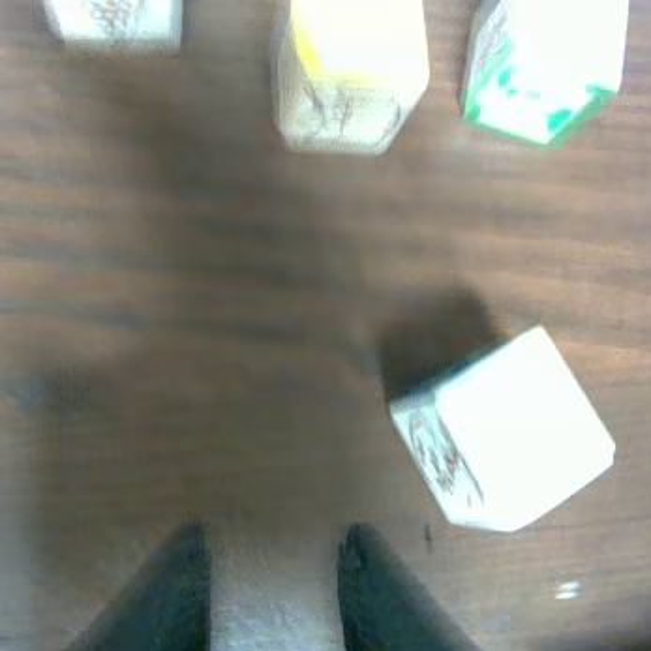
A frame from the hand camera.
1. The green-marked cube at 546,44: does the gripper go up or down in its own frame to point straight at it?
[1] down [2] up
2
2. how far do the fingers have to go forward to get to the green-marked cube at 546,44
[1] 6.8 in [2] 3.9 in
2
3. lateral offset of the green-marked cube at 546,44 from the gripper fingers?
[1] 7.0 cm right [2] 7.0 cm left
1
